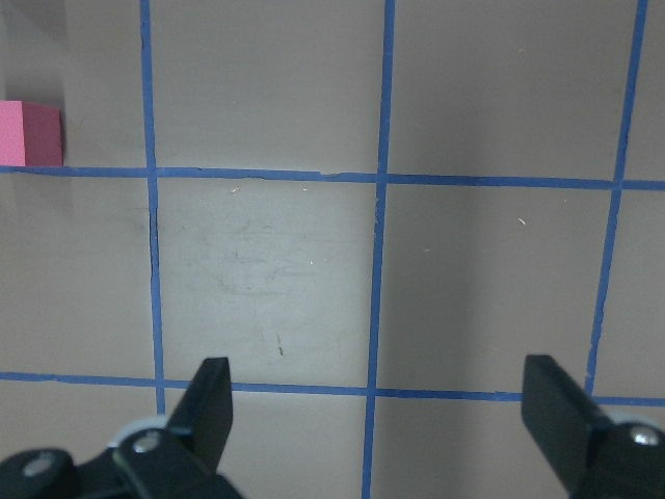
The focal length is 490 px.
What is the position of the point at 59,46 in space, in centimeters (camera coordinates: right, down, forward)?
(-28.1, -20.2, 48.4)

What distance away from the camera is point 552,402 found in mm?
123

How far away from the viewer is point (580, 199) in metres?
0.498

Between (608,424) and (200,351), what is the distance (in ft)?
1.613

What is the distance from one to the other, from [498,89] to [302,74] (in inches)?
7.64

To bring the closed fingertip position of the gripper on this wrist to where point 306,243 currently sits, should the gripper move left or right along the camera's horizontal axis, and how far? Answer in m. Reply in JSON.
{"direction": "left", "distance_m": 0.048}

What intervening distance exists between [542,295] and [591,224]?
8.9 centimetres

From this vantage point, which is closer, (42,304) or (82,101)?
(82,101)

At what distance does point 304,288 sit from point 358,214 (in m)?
0.099

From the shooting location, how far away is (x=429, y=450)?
557mm

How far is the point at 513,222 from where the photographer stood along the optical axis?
505mm

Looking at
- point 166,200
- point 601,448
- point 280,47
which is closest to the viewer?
point 601,448

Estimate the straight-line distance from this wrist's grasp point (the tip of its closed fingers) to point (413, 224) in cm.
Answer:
36.0

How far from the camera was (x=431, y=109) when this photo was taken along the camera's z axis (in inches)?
19.11

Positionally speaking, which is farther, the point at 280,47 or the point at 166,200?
the point at 166,200

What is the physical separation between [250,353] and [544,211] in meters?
0.350

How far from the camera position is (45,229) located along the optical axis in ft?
1.707

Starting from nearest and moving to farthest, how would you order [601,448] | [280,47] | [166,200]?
[601,448], [280,47], [166,200]

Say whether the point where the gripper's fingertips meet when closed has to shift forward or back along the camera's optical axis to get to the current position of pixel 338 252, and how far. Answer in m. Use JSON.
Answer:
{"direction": "forward", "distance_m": 0.357}

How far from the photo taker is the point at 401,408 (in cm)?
54.8

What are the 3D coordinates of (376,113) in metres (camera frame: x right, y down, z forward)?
(0.036, -0.134, 0.488)

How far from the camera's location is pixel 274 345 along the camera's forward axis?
0.538m

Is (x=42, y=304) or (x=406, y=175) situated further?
(x=42, y=304)

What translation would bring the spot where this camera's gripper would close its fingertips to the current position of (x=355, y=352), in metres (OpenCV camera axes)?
(0.005, 0.078, 0.378)

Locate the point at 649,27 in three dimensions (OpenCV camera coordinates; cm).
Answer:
(29.8, -21.2, 46.5)

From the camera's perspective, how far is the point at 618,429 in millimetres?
103

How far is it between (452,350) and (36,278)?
0.463 m
